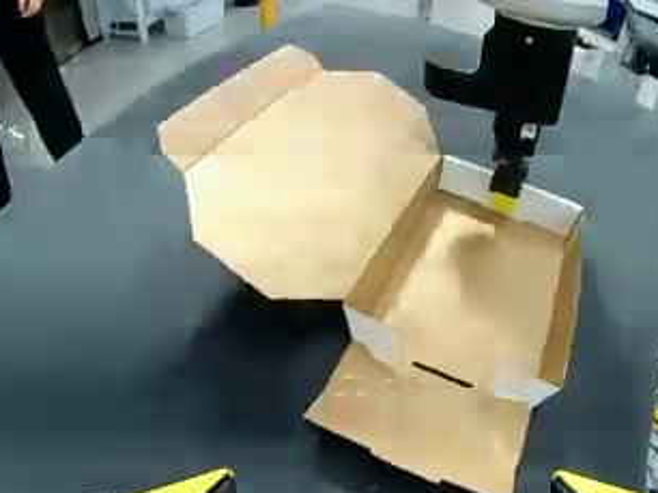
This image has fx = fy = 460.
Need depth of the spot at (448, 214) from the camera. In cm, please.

40.2

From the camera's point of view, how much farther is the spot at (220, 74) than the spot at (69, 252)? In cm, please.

22.1

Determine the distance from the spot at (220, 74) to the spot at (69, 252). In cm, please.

34.3

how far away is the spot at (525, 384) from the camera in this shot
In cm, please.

27.1

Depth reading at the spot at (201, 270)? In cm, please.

36.7

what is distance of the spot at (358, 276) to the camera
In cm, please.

30.2

